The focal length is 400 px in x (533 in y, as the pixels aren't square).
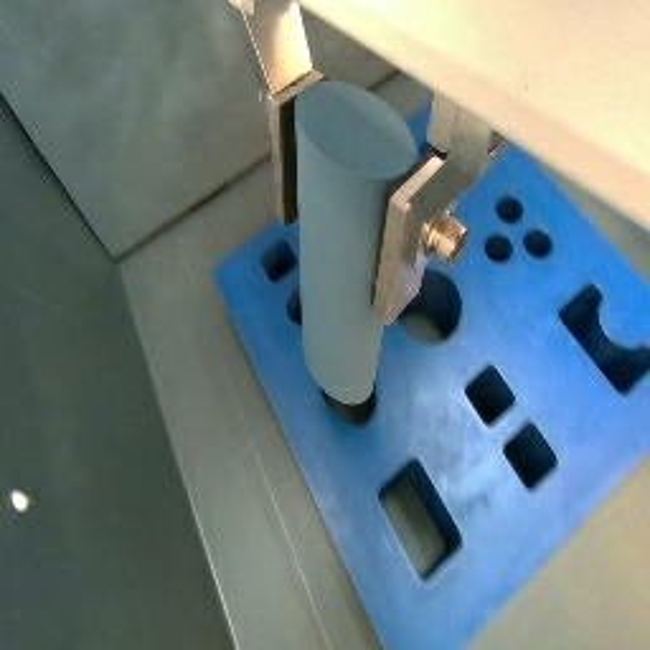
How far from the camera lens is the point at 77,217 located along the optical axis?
33.5cm

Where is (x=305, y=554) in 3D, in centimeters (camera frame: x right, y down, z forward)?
(-0.8, 11.3, 26.3)

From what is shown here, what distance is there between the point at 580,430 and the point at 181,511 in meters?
0.252

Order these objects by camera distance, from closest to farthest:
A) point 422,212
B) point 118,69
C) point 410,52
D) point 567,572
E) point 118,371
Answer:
point 410,52
point 422,212
point 567,572
point 118,371
point 118,69

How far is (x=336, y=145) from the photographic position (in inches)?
4.49

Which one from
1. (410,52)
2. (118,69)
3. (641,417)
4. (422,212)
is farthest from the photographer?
(118,69)

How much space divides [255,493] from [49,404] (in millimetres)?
133

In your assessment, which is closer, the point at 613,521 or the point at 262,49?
the point at 262,49

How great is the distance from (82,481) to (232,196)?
0.224 m

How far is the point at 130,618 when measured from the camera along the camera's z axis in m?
0.200

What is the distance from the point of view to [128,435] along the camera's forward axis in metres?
0.263

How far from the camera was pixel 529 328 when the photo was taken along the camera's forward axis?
9.66 inches

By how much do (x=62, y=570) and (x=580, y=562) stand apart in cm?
28.9

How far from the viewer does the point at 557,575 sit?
0.799 feet

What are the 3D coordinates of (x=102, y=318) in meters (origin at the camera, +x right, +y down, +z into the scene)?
(-0.163, -0.005, 0.300)

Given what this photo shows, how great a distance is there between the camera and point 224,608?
0.845ft

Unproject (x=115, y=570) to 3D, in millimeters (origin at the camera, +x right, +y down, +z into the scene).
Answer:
(-105, 95, 206)

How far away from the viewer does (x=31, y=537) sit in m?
0.176

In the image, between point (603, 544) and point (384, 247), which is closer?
point (384, 247)

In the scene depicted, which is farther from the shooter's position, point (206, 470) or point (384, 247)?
point (206, 470)

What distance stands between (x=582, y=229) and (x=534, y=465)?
123 mm

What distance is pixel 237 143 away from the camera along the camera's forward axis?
364mm

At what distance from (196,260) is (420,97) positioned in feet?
0.798
